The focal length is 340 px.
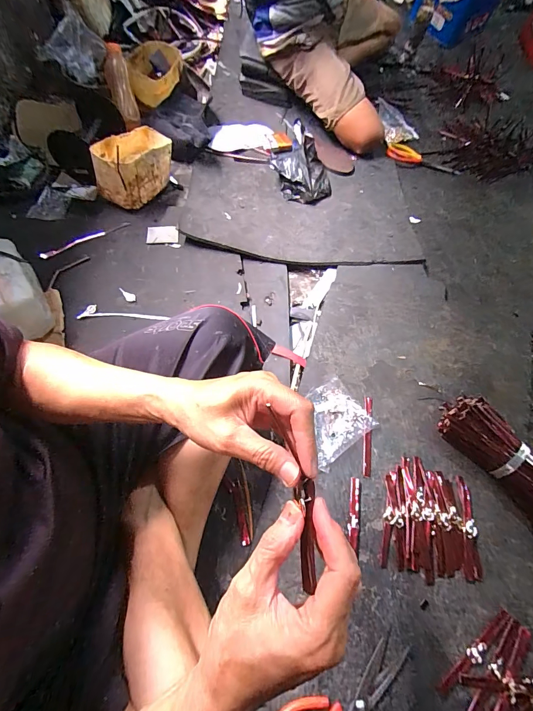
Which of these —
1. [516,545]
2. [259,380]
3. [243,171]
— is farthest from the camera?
[243,171]

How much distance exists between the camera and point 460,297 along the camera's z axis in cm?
76.2

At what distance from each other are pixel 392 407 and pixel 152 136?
2.778 ft

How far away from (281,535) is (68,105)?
3.867 feet

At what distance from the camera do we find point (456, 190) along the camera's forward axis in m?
0.993

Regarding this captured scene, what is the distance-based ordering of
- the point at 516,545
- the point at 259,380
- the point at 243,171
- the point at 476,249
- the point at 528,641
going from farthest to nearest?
the point at 243,171, the point at 476,249, the point at 516,545, the point at 528,641, the point at 259,380

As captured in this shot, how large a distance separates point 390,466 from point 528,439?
10.77 inches

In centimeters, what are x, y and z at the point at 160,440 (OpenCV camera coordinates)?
(-13.7, 11.0, 43.5)

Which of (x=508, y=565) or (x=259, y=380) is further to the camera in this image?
(x=508, y=565)

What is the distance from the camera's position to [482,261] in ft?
2.758

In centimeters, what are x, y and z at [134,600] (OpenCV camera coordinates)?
(-14.5, 27.0, 37.3)

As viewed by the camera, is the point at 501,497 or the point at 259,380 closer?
the point at 259,380

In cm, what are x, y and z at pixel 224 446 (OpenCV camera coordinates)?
(-3.2, 7.0, 25.9)

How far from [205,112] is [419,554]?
3.900 ft

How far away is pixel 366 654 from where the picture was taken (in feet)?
1.517

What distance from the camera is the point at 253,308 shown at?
2.404 feet

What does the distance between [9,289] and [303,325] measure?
1.770 ft

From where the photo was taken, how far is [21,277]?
573 mm

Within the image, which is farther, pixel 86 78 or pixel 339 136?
pixel 339 136

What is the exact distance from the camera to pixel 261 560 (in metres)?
0.227

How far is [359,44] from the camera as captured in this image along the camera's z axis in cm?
115.3

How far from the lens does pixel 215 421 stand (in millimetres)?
266

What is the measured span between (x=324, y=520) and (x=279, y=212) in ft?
2.755
